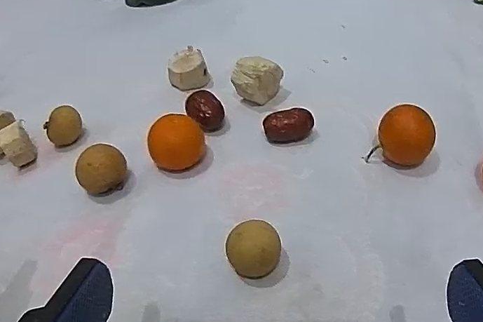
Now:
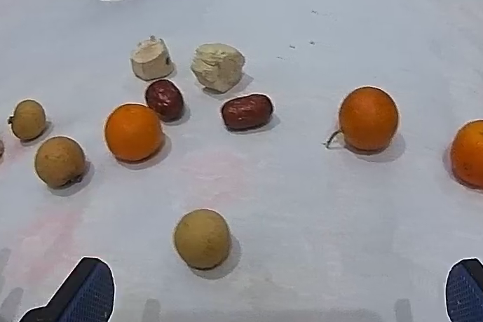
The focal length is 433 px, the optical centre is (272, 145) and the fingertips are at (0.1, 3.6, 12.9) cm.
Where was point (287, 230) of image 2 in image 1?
[331, 241]
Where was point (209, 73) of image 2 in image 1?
[249, 85]
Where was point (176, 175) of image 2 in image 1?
[219, 185]
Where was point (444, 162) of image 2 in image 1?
[476, 177]
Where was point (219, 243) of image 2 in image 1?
[271, 253]
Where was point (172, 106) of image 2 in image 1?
[213, 117]
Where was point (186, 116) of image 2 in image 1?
[226, 127]
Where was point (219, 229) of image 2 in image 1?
[272, 240]
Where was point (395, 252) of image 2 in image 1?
[433, 262]
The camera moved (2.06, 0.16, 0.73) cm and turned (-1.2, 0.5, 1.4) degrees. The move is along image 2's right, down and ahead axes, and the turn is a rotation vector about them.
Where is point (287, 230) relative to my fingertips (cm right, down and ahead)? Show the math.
In image 1: (331, 241)
Lens distortion: small
With the camera's turn undone = (331, 241) rotated by (1.2, -0.5, -1.4) degrees = (329, 230)
Disparity in x = 329 - 287 = 42 px
Pixels from centre = 329 - 272 = 57 px
Depth = (focal length × move right - pixels from centre × move ahead) / disparity = (433 × 2.06 - 57 × 0.73) / 42 = (891.98 - 41.61) / 42 = 850.37 / 42 = 20.2 cm
Right of the camera = (x - centre x) × depth / focal length = (287 - 272) × 20.2 / 433 = 0.7 cm
Down from the camera = (y - centre y) × depth / focal length = (230 - 145) × 20.2 / 433 = 4.0 cm
From the fingertips = (right, down, depth) - fingertips = (0.7, 4.0, 20.2) - (0.1, 3.6, 12.9) = (0.6, 0.4, 7.3) cm
Between the fingers? no
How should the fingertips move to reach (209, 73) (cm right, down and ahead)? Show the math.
In image 1: (249, 85)
Lens distortion: small
With the camera's turn undone = (249, 85) rotated by (1.2, -0.5, -1.4) degrees = (244, 76)
Disparity in x = 244 - 209 = 35 px
Pixels from centre = 244 - 272 = -28 px
Depth = (focal length × move right - pixels from centre × move ahead) / disparity = (433 × 2.06 - (-28) × 0.73) / 35 = (891.98 - (-20.44)) / 35 = 912.42 / 35 = 26.1 cm
Right of the camera = (x - centre x) × depth / focal length = (209 - 272) × 26.1 / 433 = -3.8 cm
Down from the camera = (y - centre y) × depth / focal length = (73 - 145) × 26.1 / 433 = -4.3 cm
From the fingertips = (right, down, depth) - fingertips = (-3.8, -4.3, 26.1) - (0.1, 3.6, 12.9) = (-3.9, -7.9, 13.2) cm
Between the fingers? no
